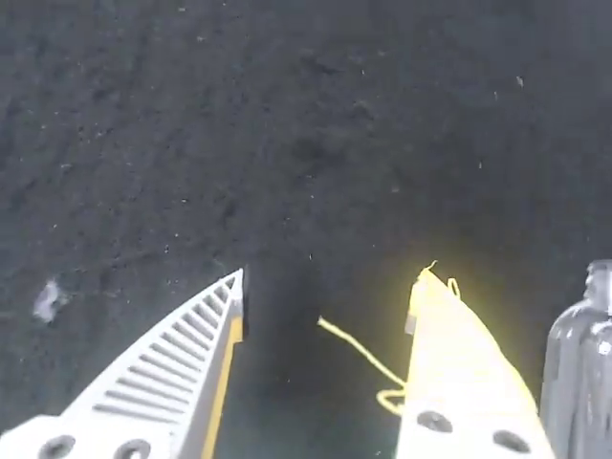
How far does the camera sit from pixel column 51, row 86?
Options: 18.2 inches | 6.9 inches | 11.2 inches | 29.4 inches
6.9 inches
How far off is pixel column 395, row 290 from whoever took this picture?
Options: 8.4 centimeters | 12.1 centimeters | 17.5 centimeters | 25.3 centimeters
17.5 centimeters
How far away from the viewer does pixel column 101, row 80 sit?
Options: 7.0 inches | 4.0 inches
7.0 inches
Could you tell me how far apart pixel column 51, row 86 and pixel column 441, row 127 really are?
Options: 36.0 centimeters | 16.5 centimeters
16.5 centimeters
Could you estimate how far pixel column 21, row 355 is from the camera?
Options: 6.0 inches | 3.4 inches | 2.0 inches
6.0 inches
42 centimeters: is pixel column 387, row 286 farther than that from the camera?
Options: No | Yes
No
